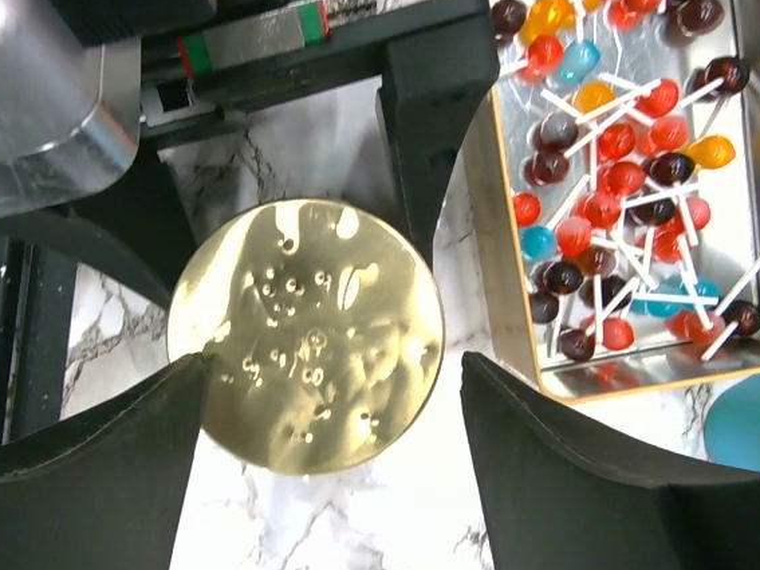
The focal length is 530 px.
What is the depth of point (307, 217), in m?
0.15
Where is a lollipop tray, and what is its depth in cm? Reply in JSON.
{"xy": [642, 52], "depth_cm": 21.2}
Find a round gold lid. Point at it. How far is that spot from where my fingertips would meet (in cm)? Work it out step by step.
Where the fingertips would meet: at (331, 366), depth ≈ 14.9 cm
Round gold lid: at (312, 306), depth ≈ 15.3 cm
Forward = object depth - fingertip depth = 15.3 - 14.9 = 0.4 cm
Right of the fingertips ≈ -0.6 cm
Down from the fingertips ≈ -1.7 cm
Total distance = √(forward² + right² + down²) = √(0.4² + (-0.6)² + (-1.7)²) = 1.8 cm
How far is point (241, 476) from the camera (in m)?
0.23
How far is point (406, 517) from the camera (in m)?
0.23
